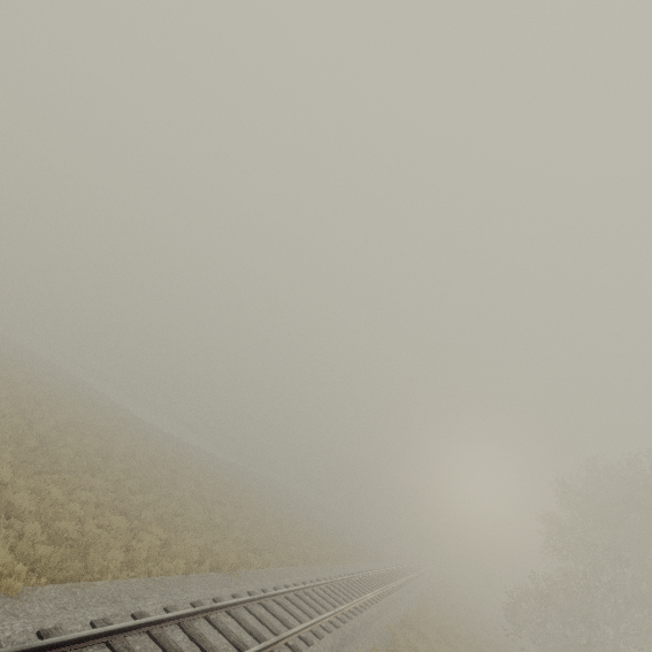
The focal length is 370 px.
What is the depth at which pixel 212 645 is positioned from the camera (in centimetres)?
817

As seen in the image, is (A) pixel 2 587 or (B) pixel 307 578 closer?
(A) pixel 2 587

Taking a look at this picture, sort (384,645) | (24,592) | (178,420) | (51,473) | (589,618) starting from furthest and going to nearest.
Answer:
(178,420) → (589,618) → (384,645) → (51,473) → (24,592)

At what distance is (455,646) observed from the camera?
71.4 ft

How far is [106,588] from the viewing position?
839 cm

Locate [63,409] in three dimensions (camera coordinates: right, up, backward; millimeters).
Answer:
(-17445, -5589, -23948)

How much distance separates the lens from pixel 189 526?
16.5 metres

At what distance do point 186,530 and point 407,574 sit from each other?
3429 cm

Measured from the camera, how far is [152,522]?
14.4m

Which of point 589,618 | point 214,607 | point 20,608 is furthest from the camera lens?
point 589,618

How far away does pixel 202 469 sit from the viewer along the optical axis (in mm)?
32316

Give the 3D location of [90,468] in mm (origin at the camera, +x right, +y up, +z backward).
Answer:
(-10669, -6444, -16336)

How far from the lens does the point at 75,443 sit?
720 inches

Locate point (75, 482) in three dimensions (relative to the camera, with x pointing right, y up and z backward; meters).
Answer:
(-9.02, -5.62, -12.98)

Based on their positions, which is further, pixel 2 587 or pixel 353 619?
pixel 353 619

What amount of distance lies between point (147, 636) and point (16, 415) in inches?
562

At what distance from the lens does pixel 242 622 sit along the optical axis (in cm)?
991

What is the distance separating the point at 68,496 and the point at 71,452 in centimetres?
527

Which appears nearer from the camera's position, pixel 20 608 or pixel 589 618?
pixel 20 608

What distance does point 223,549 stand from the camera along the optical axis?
1529cm

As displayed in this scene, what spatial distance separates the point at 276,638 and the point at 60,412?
69.0 ft
